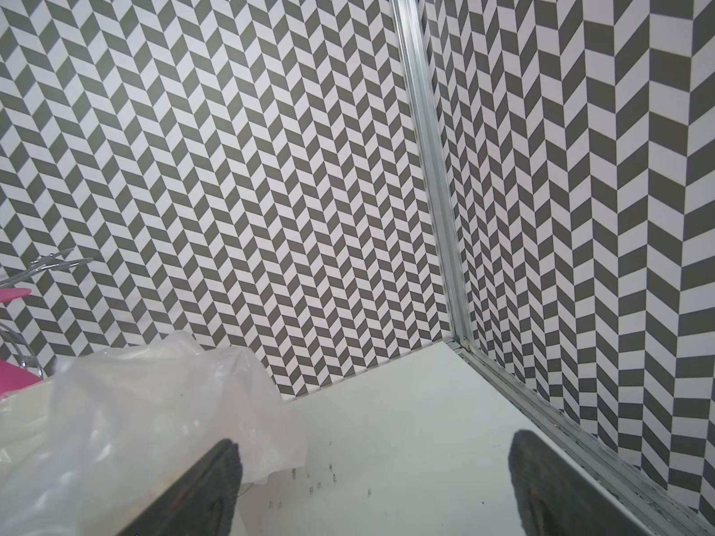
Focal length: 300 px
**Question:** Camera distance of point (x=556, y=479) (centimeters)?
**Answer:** Estimated at 6.9 centimeters.

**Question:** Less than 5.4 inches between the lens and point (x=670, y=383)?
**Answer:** nope

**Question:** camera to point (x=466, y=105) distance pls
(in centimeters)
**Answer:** The camera is 42.7 centimeters from point (x=466, y=105).

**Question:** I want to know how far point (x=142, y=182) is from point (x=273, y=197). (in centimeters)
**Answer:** Estimated: 18.9 centimeters.

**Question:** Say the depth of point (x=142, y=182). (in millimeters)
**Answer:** The depth is 448 millimeters.

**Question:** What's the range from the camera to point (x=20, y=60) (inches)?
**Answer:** It's about 15.7 inches away.

